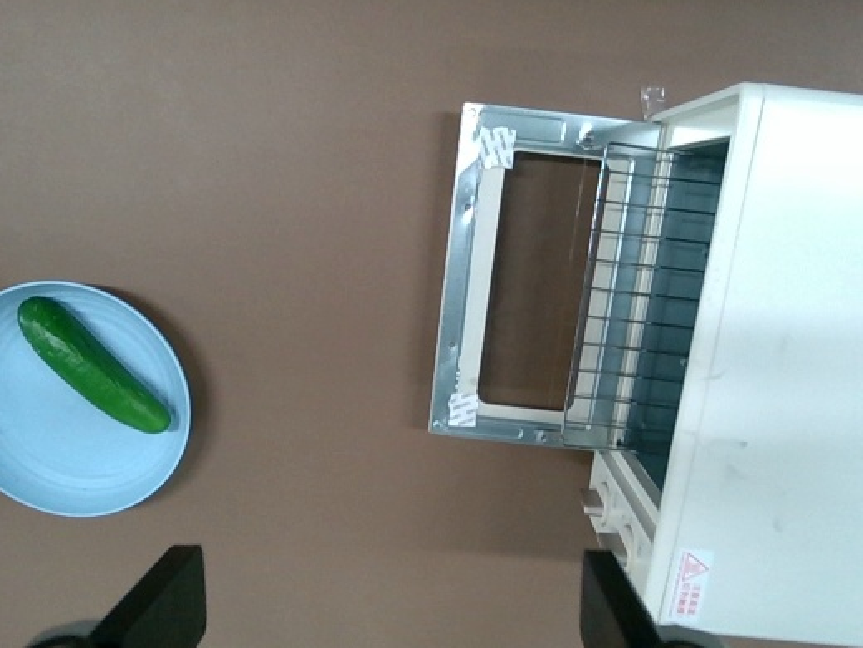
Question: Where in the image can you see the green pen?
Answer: not found

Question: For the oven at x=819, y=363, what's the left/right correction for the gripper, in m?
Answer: 0.239 to the right

